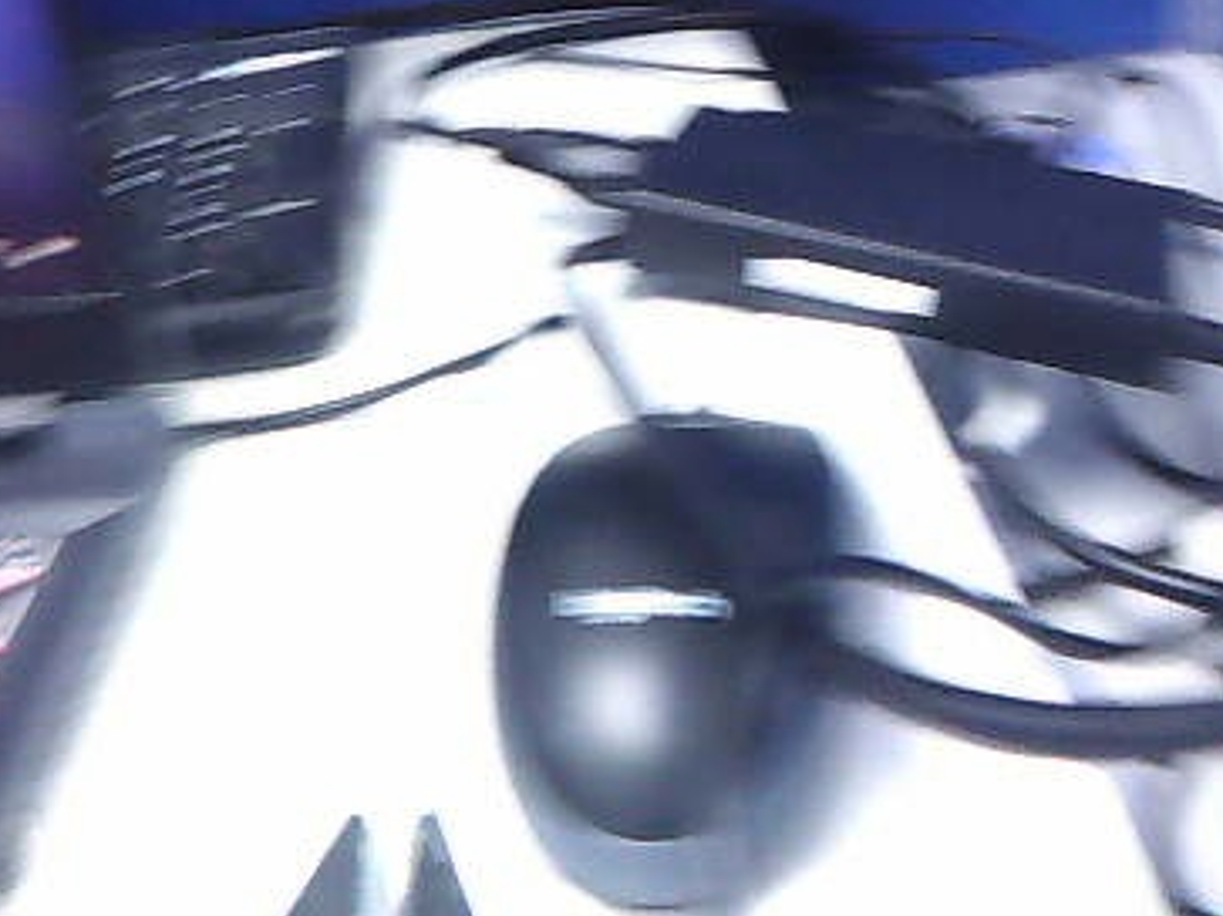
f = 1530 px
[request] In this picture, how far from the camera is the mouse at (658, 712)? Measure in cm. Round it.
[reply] Its depth is about 22 centimeters.
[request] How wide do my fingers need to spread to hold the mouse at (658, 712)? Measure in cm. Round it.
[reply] Roughly 5 centimeters.
